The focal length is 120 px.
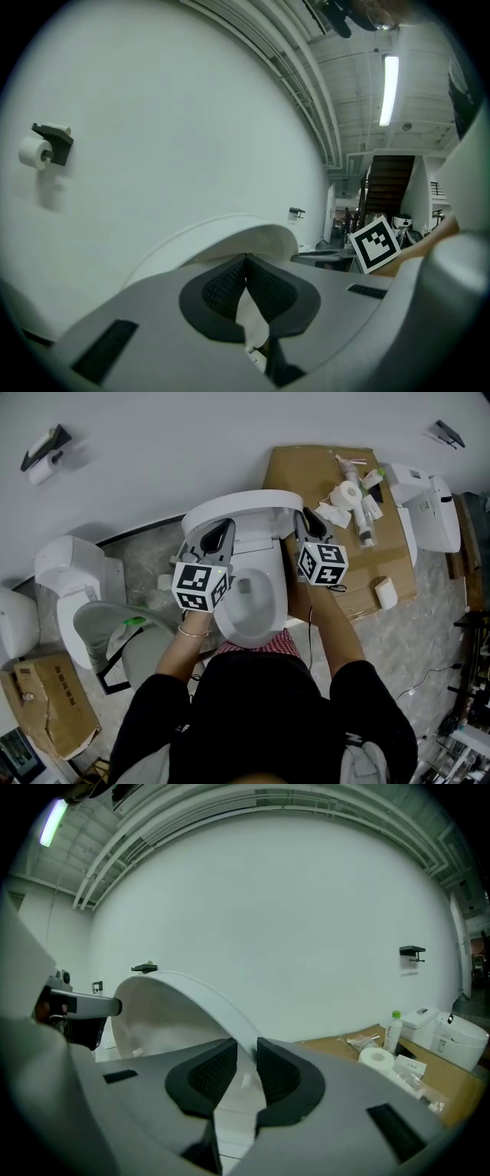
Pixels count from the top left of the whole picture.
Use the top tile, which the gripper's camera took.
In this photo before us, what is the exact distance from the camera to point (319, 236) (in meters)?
2.787

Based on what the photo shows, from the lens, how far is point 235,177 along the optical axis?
2.145 ft

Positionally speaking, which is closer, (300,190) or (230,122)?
(230,122)

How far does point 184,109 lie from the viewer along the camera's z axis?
423 mm

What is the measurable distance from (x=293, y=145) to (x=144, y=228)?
149.5 cm

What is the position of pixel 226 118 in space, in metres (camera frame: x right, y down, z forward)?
(-0.096, -0.448, 0.583)

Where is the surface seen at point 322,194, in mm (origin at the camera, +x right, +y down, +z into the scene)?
(1983, -45, 2587)

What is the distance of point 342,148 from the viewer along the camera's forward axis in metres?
2.209

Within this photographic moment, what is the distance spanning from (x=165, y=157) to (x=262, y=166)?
0.629 metres

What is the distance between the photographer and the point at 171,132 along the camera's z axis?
0.400 metres

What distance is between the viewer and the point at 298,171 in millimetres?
1334

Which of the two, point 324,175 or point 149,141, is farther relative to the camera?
point 324,175

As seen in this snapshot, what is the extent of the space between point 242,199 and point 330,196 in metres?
4.039

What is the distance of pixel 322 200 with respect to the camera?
2.699m

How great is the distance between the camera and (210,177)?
545mm

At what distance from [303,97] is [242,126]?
55.32 inches

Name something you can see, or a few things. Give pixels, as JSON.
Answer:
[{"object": "lid", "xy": [221, 238]}]
